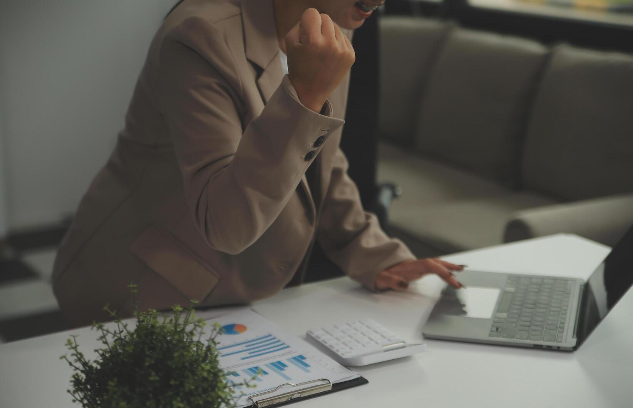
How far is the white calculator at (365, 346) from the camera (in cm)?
97.2
